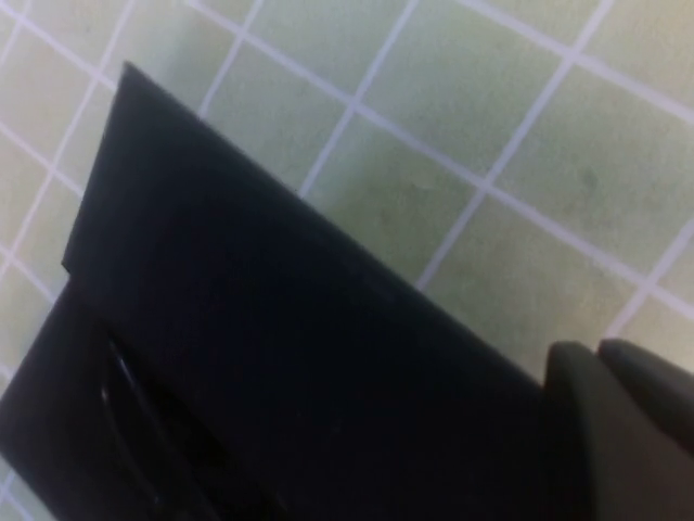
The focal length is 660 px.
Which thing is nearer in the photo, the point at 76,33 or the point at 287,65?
the point at 287,65

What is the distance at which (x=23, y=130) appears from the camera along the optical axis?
271mm

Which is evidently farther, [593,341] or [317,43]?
[317,43]

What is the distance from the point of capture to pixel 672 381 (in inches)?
3.91

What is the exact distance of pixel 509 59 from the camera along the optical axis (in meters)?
0.187

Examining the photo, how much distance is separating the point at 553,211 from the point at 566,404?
3.48 inches

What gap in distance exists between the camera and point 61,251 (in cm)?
26.0

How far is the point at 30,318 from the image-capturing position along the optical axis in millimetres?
267

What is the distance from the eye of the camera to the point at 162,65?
24.1 centimetres

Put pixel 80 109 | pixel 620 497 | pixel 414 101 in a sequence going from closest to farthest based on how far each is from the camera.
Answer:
pixel 620 497
pixel 414 101
pixel 80 109

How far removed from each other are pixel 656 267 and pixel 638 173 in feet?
0.082

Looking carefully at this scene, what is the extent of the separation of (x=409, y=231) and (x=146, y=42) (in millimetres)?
126

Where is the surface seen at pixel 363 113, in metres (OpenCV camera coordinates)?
(0.006, -0.050, 0.206)

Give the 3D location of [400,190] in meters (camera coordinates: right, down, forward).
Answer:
(0.017, -0.026, 0.200)

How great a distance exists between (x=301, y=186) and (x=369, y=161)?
0.081 feet

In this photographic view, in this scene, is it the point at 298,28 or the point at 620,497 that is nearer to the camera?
the point at 620,497

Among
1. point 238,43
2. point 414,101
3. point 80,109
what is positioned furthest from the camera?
point 80,109

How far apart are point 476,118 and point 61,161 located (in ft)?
0.543

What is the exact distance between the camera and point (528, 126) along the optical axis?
0.184 meters

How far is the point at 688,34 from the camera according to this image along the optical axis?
0.550 ft

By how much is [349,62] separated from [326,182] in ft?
0.126

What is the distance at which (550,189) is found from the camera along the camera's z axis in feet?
0.594

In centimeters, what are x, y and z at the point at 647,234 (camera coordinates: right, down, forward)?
(7.8, -1.0, 17.0)
